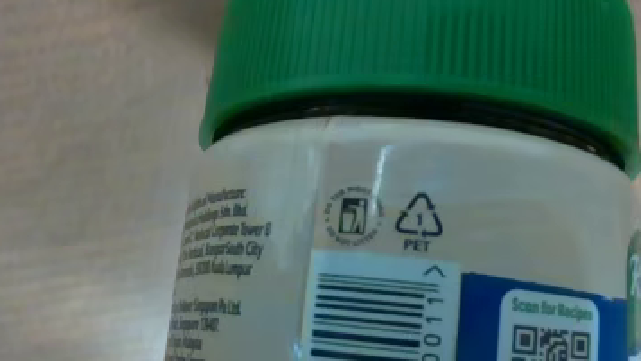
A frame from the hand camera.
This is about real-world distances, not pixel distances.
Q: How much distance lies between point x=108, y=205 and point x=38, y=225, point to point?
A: 2.3 cm
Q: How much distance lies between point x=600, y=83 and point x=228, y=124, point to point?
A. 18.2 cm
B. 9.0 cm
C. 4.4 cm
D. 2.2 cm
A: C
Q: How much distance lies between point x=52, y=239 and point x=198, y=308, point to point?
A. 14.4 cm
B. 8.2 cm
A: A
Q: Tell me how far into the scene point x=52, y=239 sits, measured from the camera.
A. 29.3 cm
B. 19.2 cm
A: B
